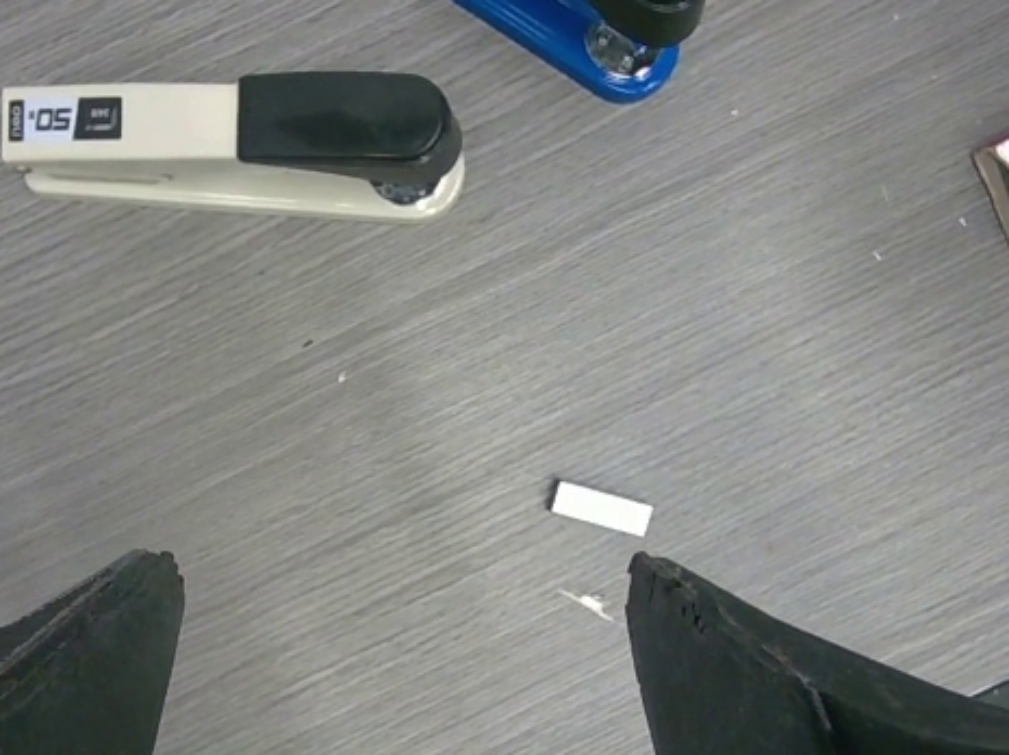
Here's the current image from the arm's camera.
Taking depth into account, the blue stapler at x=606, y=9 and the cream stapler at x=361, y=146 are 3.5 inches apart.
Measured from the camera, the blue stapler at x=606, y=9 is 10.2 inches away.
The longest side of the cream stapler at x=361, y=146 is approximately 5.7 inches.
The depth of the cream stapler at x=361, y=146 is 9.7 inches.
